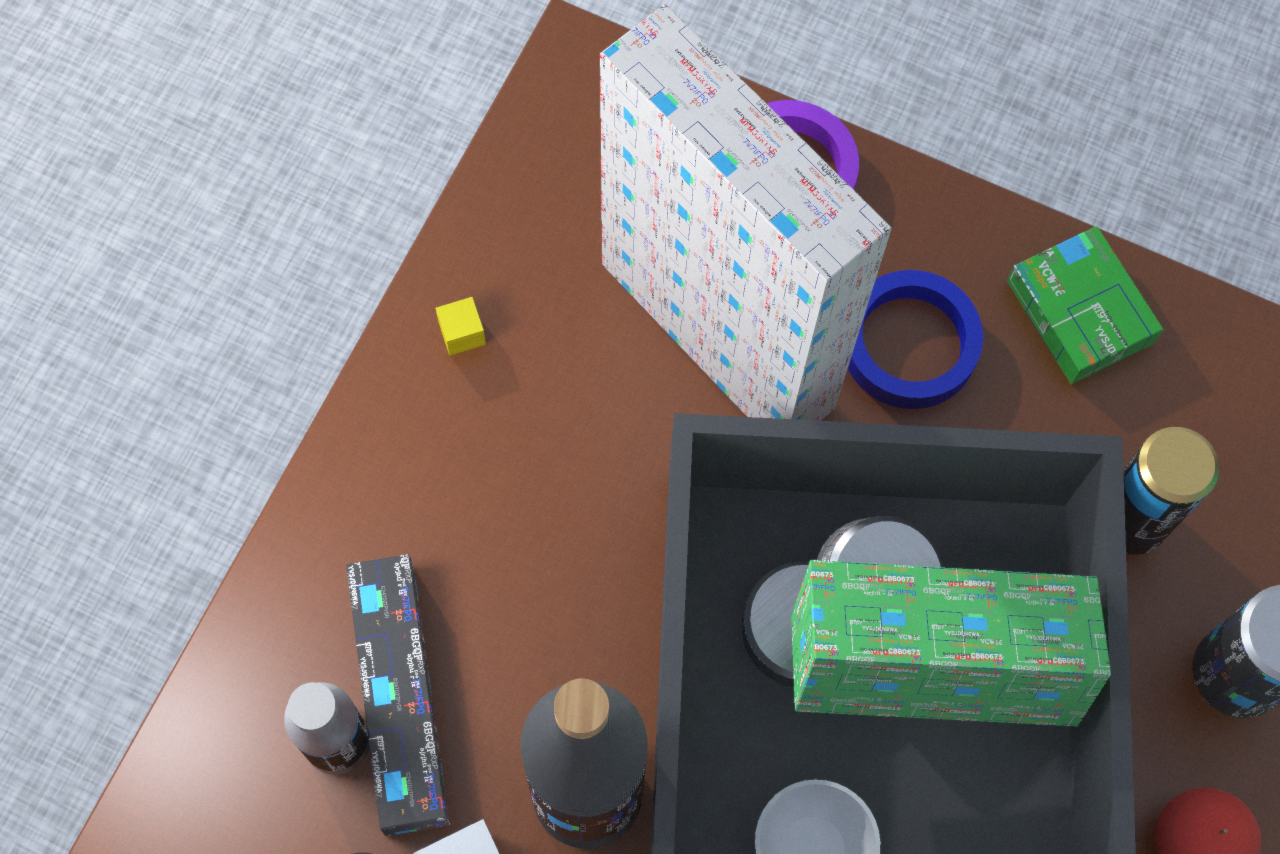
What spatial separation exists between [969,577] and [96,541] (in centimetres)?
124.1

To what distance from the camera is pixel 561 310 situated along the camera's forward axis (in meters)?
1.477

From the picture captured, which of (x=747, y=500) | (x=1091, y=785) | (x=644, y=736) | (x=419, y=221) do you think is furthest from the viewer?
(x=419, y=221)

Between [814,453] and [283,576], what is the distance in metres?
0.387

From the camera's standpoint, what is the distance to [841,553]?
132.6 cm

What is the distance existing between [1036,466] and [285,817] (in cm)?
56.5

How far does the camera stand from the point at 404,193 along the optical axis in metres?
2.346

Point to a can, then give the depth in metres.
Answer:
[1165,485], 1.297 metres

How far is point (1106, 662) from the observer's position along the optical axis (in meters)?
1.239

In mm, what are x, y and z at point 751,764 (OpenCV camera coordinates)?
(77, 233, 1364)

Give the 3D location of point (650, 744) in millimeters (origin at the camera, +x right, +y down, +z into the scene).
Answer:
(7, 220, 1370)

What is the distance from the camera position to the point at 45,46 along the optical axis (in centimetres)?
240.4

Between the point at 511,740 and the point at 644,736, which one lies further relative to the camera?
the point at 511,740

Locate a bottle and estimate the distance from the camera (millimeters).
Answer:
(326, 728), 1258 millimeters

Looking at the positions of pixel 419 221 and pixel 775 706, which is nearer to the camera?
pixel 775 706

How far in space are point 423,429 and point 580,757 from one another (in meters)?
0.385

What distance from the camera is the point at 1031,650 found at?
4.061 ft

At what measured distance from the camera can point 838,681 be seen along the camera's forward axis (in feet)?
4.082

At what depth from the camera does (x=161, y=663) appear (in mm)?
2155
